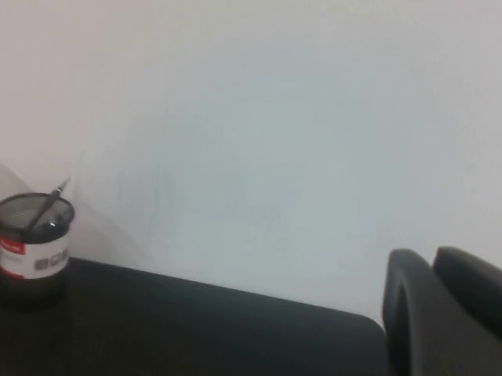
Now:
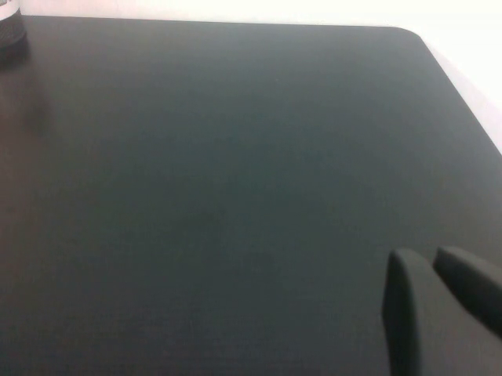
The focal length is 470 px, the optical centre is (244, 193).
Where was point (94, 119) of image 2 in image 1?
out of view
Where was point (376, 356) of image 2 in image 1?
out of view
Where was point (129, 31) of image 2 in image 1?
[133, 304]
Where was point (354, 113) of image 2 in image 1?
out of view
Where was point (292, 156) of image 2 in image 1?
out of view
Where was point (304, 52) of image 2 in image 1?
[273, 345]
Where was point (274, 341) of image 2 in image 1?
out of view
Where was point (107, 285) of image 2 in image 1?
out of view
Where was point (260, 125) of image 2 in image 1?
out of view
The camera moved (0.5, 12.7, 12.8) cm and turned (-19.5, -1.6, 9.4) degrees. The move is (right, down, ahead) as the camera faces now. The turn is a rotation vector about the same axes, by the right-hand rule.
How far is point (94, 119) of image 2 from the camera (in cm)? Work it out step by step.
Match in image 1: out of view, so can't triangulate
Depth by eye ≈ 39.3 cm
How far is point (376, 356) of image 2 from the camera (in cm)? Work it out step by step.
Match in image 1: out of view, so can't triangulate
Depth by eye ≈ 25.8 cm
